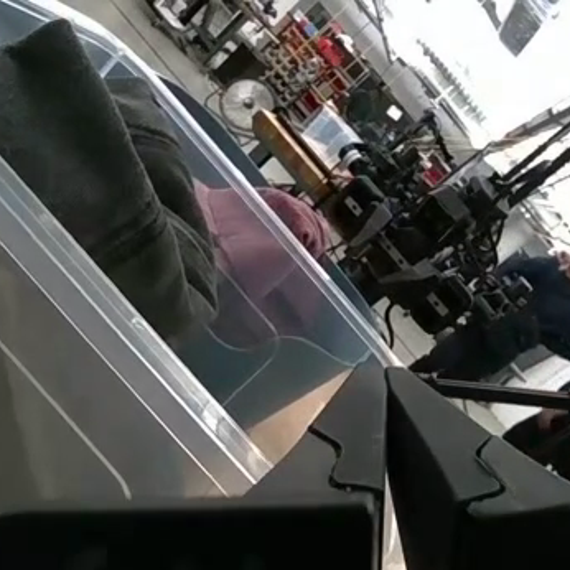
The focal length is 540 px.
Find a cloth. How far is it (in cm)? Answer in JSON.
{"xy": [83, 139], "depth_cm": 18.9}
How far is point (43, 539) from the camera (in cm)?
3.5
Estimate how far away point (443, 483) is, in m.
0.07
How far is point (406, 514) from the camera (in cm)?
8.7
